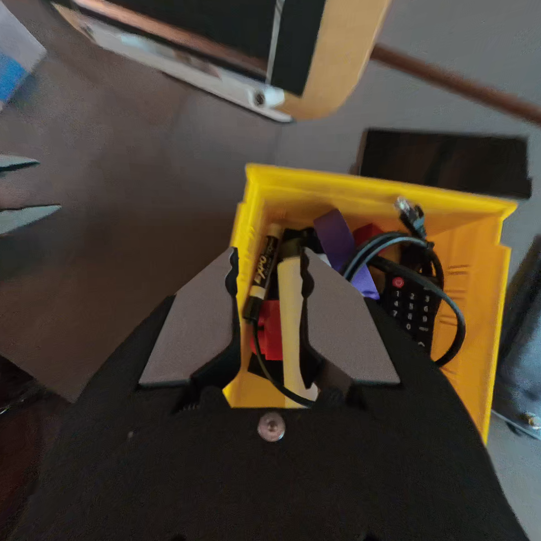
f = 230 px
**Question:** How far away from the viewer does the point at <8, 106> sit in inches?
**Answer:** It's about 13 inches away.

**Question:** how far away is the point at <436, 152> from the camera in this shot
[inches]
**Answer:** Around 11 inches.

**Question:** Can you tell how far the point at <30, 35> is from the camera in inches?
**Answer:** It's about 12 inches away.

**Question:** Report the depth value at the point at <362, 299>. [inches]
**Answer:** 4 inches or so.

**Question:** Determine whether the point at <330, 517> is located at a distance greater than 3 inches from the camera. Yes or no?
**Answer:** no

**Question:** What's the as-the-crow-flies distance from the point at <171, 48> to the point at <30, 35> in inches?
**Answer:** 11 inches or so.

